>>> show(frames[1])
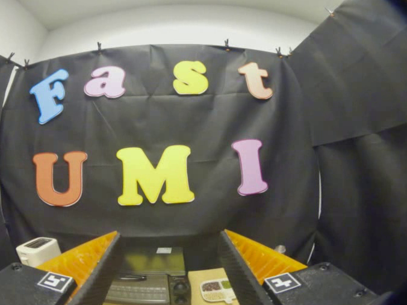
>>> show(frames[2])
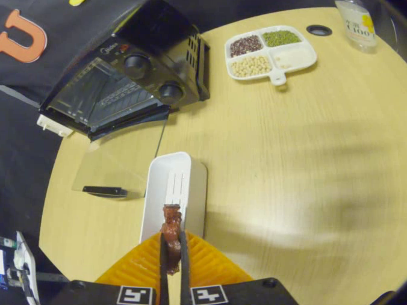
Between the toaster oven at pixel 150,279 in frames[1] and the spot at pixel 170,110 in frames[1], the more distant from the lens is the spot at pixel 170,110 in frames[1].
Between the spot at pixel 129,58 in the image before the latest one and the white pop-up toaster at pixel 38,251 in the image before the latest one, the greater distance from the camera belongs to the spot at pixel 129,58 in the image before the latest one.
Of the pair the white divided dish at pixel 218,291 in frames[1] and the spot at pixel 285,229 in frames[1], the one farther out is the spot at pixel 285,229 in frames[1].
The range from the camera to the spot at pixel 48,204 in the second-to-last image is 70 centimetres.
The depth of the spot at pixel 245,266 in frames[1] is 9 centimetres.
